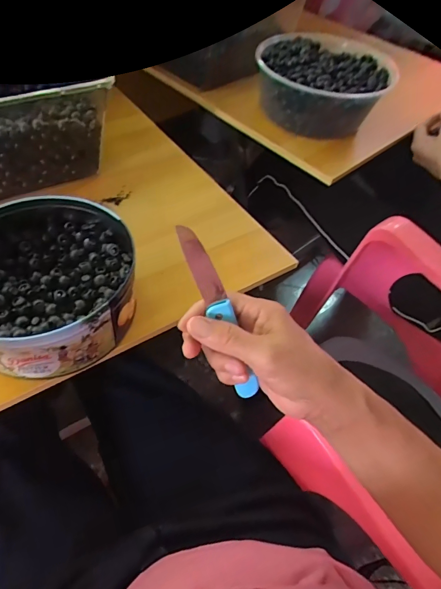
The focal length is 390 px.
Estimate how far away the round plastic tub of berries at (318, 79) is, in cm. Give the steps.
Edge pixels: (259, 79), (397, 79)
Physical size across the view ≈ 25.5 cm
Size in pixels = 397 - 259 = 138 px
Distance = focal length · physical size / size in pixels = 390 · 25.5 / 138 = 72.1 cm
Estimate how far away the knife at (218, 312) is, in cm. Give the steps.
Edge pixels: (184, 226), (253, 396)
Physical size across the view ≈ 15.0 cm
Size in pixels = √((253 - 184)² + (396 - 226)²) = 183 px
Distance = focal length · physical size / size in pixels = 390 · 15.0 / 183 = 32.0 cm
